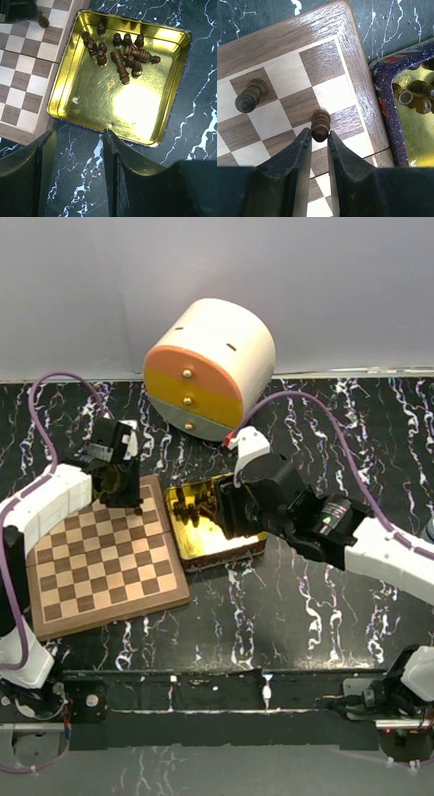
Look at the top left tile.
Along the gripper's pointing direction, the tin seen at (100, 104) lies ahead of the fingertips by 5 in.
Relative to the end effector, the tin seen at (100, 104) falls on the right.
